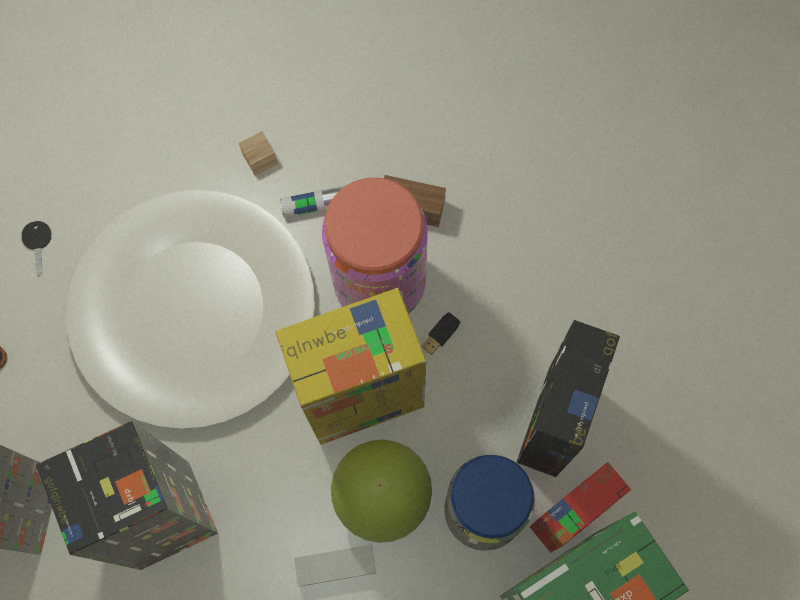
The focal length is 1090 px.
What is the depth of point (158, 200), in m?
1.005
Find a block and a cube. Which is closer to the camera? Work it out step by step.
Block: pixel (335, 565), depth ≈ 91.1 cm
Cube: pixel (258, 153), depth ≈ 100.6 cm
Compare the depths: 91.1 < 100.6
Answer: block
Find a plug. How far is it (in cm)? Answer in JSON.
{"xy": [441, 332], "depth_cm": 97.1}
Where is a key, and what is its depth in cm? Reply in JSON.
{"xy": [36, 240], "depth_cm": 100.8}
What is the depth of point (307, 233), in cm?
100.9
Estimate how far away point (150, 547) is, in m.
0.845
